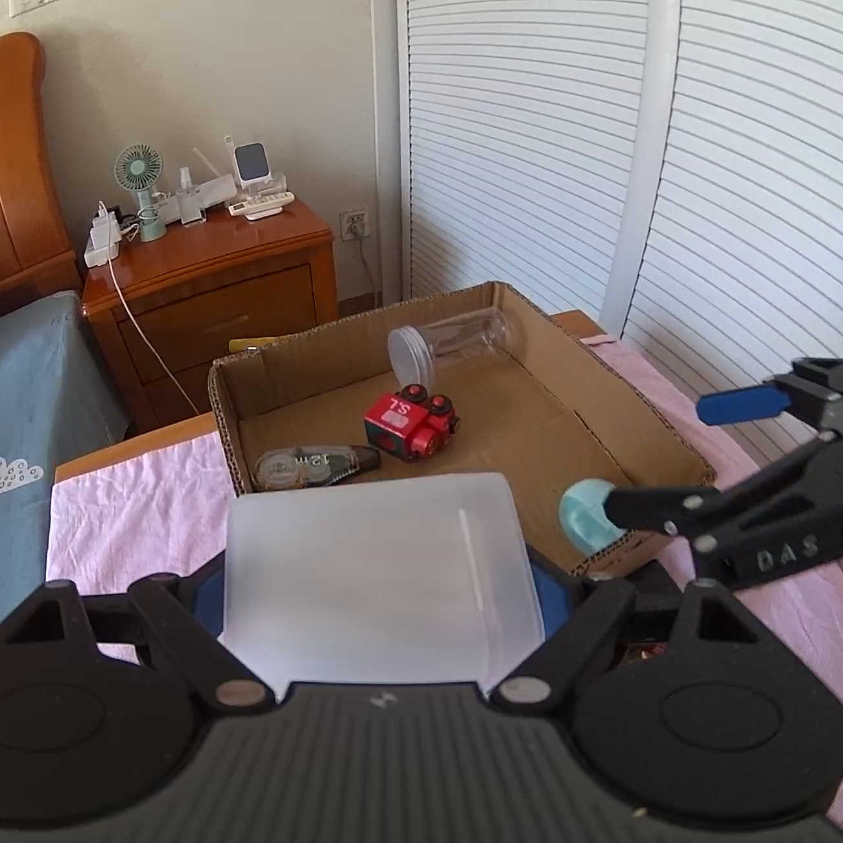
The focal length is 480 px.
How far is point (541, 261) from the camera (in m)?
0.834
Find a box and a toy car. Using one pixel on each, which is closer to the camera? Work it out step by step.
Box: pixel (548, 417), depth ≈ 35.9 cm
Toy car: pixel (412, 423), depth ≈ 32.1 cm
Compare the depths: 32.1 < 35.9
Closer to the camera: toy car
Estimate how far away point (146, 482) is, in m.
0.348
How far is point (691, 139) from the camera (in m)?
0.410
